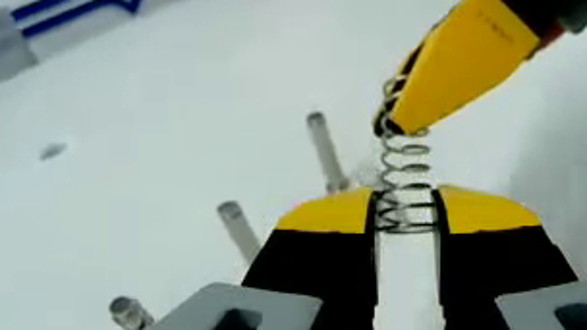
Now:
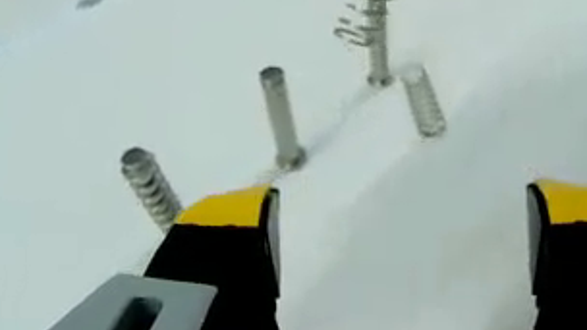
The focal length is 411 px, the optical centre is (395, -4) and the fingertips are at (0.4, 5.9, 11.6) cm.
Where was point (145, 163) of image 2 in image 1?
[132, 309]
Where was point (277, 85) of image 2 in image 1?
[235, 217]
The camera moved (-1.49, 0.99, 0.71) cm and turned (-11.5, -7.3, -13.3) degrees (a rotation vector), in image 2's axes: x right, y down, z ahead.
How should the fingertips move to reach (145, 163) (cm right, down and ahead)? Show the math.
Same point in image 1: (132, 309)
Lens distortion: too large to triangulate
Depth by eye ≈ 12.7 cm
Right of the camera ≈ -9.6 cm
Down from the camera ≈ 6.4 cm
From the fingertips = (right, down, depth) - fingertips = (-9.6, 6.4, 12.7) - (0.4, 5.9, 11.6) = (-10.0, 0.5, 1.1) cm
Between the fingers? no
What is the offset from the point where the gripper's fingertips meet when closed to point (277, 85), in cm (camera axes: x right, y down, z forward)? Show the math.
Same point in image 1: (235, 217)
Lens distortion: too large to triangulate
Depth by eye ≈ 17.6 cm
Right of the camera ≈ -5.3 cm
Down from the camera ≈ 4.0 cm
From the fingertips = (right, down, depth) - fingertips = (-5.3, 4.0, 17.6) - (0.4, 5.9, 11.6) = (-5.7, -1.9, 6.0) cm
Between the fingers? no
